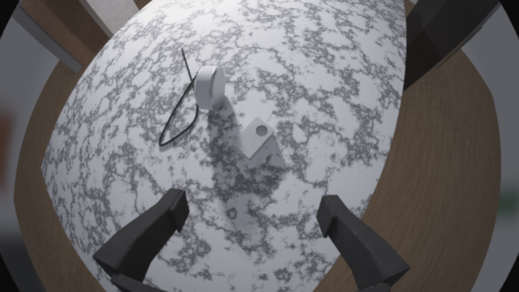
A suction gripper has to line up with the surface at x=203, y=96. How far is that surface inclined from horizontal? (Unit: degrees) 54°
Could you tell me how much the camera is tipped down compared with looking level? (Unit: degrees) 77°
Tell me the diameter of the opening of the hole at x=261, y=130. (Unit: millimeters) 21mm
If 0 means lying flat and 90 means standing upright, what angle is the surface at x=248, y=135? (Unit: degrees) 0°
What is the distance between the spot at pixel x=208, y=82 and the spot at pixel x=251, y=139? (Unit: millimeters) 124mm
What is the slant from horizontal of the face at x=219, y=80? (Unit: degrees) 90°
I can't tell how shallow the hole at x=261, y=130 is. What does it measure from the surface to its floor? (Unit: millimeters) 11mm
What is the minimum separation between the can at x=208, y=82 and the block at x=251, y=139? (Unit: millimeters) 65mm
